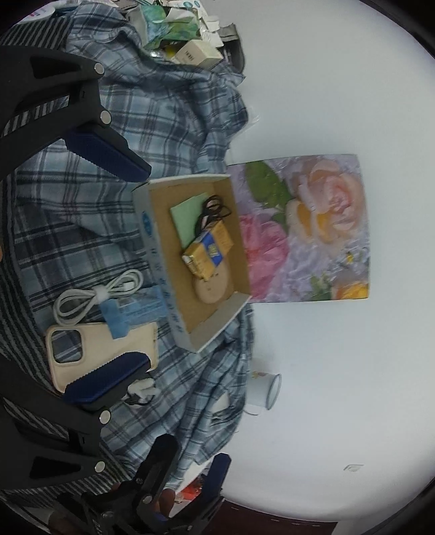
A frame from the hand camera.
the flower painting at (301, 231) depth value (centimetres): 37.1
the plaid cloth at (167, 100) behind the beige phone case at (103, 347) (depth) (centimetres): 5.5
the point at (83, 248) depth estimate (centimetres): 18.8
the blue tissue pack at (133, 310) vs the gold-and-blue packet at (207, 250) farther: gold-and-blue packet
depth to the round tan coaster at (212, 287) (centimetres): 34.8
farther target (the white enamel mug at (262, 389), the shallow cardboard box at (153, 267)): white enamel mug
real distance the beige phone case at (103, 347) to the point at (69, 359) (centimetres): 4.3
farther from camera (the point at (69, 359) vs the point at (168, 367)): point at (168, 367)
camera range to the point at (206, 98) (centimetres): 27.3
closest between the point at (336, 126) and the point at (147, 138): point at (147, 138)
